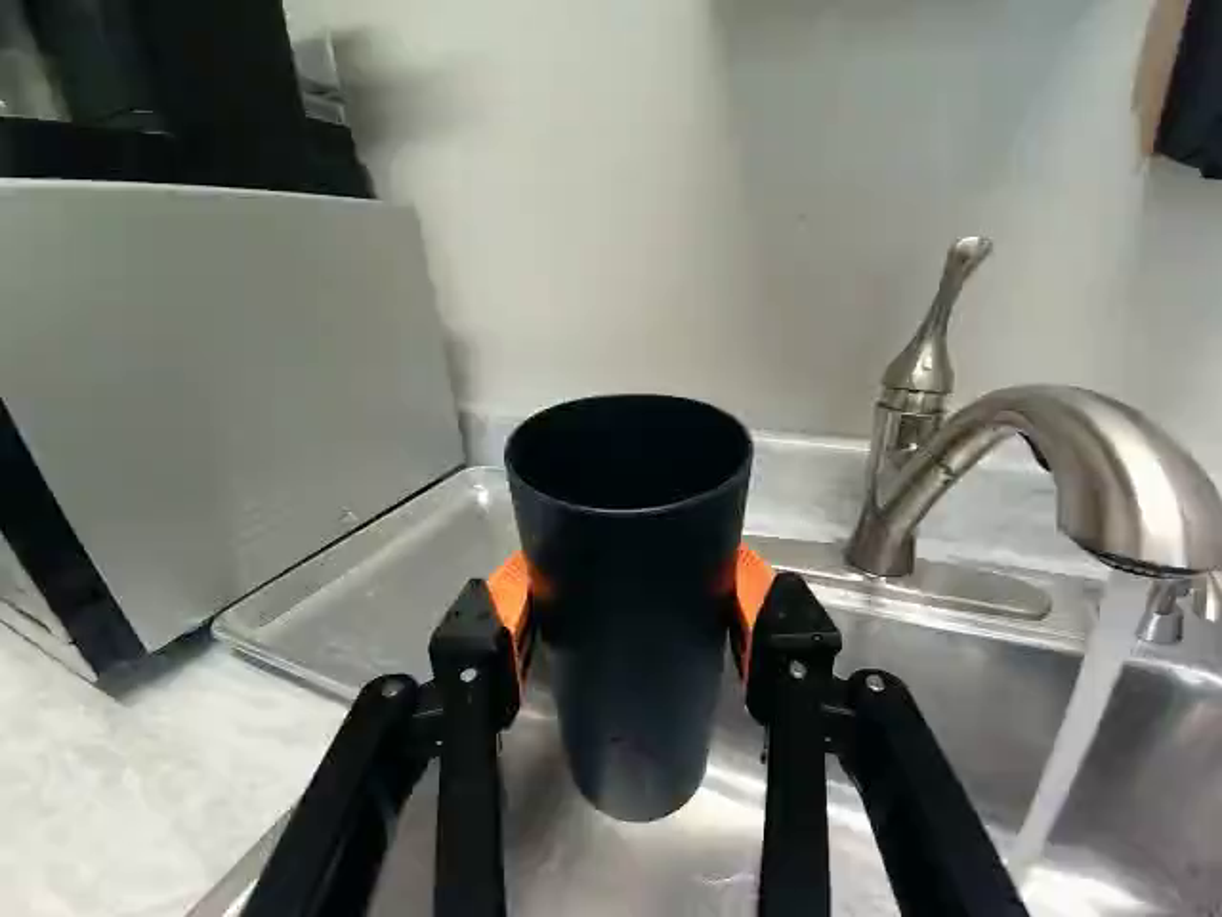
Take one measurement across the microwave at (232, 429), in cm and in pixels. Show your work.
Real span ≈ 30.5 cm
Endpoints: (232, 190), (232, 600)
Span in the image = 600 - 190 = 410 px
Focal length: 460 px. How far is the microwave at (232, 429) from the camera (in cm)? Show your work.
Distance = focal length × real span / span in the image = 460 × 30.5 / 410 = 34.2 cm
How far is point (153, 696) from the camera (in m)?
0.31
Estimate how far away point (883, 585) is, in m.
0.39
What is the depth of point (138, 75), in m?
0.28
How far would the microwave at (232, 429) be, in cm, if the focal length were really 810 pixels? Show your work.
Distance = focal length × real span / span in the image = 810 × 30.5 / 410 = 60.3 cm
